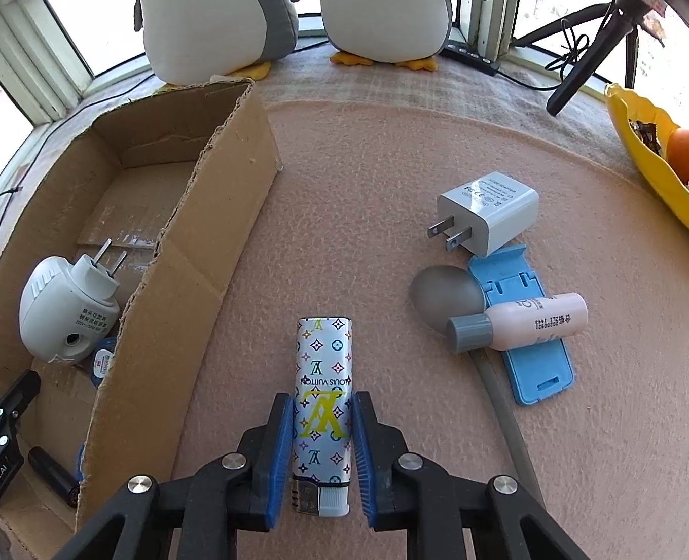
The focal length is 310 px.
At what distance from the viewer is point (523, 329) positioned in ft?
0.38

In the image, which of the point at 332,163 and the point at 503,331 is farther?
the point at 332,163

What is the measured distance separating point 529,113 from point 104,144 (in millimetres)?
365

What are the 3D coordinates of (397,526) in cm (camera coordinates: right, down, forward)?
(1.4, 5.8, 5.7)

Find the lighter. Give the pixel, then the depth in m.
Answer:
(323, 400), 0.104 m

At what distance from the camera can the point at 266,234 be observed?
6.67 inches

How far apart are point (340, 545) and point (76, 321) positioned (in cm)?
16.4

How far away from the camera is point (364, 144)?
0.651 feet

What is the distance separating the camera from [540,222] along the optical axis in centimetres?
16.5

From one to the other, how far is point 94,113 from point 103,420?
506 millimetres

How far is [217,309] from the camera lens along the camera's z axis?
0.14 m

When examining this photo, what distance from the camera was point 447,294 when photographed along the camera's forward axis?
14.3 centimetres

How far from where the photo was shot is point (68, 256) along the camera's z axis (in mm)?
174

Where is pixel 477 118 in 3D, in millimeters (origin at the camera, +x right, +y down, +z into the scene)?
(108, -134, 215)

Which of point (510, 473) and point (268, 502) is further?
point (510, 473)

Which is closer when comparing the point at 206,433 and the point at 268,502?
the point at 268,502

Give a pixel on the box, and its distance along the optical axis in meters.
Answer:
(198, 253), 0.117 meters

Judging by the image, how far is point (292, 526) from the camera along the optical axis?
0.10 m

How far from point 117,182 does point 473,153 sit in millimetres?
276
